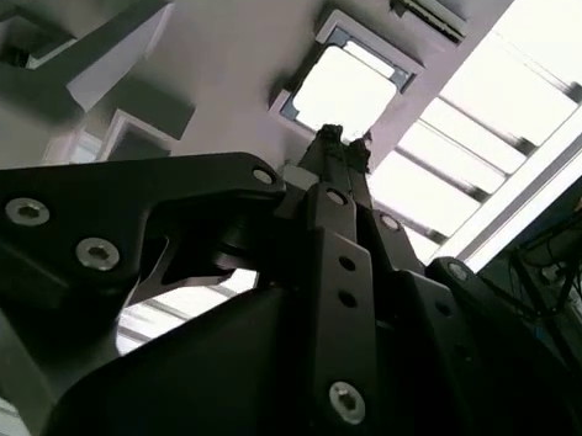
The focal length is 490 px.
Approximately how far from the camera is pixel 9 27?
0.231 m

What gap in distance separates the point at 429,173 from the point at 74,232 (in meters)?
0.255

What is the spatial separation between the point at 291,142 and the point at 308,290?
0.205 metres

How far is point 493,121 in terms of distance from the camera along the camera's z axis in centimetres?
27.9

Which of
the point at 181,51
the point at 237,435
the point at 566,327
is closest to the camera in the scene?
the point at 237,435

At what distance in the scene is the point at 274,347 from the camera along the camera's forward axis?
77 mm

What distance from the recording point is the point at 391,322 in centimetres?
9.9

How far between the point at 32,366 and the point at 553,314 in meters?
1.182

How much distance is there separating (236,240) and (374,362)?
4.8 cm

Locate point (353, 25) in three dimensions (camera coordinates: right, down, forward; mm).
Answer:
(30, -93, 232)

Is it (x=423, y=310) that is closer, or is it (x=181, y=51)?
(x=423, y=310)

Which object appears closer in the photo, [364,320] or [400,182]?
[364,320]

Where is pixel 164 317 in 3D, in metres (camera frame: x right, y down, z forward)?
(-0.096, 0.075, 0.374)

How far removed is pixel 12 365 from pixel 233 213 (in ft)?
0.170

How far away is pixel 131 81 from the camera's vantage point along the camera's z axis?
262 mm

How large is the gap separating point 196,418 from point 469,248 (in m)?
0.301

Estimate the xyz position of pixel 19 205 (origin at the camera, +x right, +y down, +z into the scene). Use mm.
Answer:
(-42, -2, 76)

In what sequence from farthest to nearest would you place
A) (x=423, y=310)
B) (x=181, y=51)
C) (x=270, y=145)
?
(x=270, y=145) → (x=181, y=51) → (x=423, y=310)

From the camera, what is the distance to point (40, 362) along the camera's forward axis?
6.6 cm

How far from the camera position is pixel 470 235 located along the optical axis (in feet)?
1.067

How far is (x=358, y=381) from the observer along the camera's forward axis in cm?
6.9

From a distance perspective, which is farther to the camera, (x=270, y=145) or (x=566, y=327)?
(x=566, y=327)

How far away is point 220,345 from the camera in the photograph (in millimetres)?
73
